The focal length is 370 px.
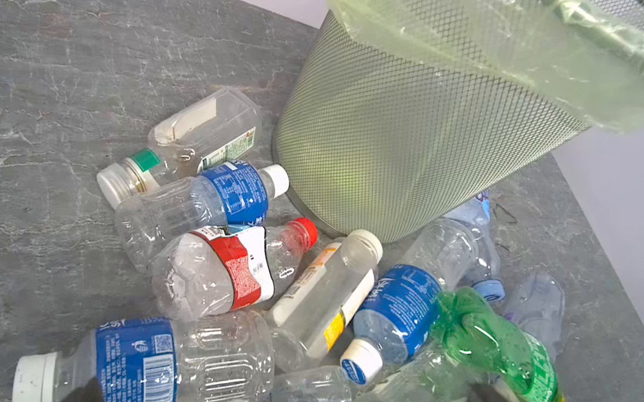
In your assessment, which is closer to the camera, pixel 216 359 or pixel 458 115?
pixel 216 359

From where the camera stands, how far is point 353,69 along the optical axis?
1.005 ft

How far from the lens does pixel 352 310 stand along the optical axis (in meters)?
0.343

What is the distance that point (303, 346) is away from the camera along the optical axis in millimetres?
300

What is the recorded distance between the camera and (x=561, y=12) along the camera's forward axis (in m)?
0.204

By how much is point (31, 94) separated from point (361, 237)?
35.5 centimetres

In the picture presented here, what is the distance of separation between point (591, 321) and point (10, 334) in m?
0.708

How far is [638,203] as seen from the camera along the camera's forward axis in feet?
2.522

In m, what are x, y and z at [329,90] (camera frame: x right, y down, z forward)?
(0.005, -0.092, 0.337)

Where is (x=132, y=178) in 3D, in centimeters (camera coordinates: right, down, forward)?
(-16.2, -1.8, 29.9)

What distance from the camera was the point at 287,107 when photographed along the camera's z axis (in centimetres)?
41.4

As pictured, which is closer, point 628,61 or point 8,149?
point 628,61

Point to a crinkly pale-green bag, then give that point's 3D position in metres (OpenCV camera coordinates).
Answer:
(455, 3), at (0.075, -0.107, 0.226)

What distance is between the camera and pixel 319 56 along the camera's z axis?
1.132ft

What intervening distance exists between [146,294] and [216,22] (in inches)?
15.07

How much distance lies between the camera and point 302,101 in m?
0.377

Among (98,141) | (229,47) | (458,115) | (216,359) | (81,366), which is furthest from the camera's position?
(229,47)

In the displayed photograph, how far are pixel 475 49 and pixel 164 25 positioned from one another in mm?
398
